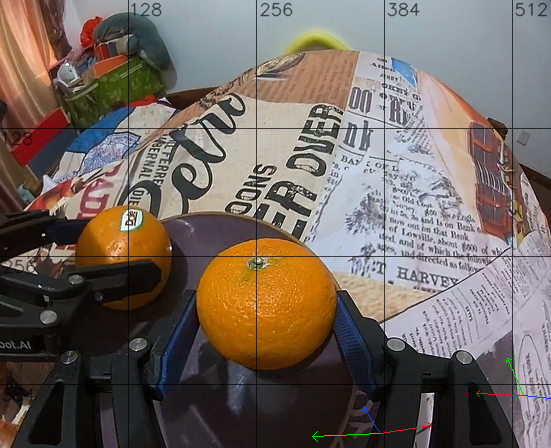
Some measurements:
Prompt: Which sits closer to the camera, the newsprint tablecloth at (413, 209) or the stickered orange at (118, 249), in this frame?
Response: the stickered orange

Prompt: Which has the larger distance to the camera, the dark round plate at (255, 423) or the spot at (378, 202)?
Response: the spot at (378, 202)

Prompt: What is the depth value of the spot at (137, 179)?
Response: 23.9 centimetres

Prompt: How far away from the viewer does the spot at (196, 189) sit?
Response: 23.6 centimetres

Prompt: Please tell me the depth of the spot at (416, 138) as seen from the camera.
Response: 26.7 centimetres

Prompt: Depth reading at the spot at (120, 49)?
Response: 97.3 centimetres

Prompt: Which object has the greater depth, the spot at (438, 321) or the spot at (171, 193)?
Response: the spot at (171, 193)

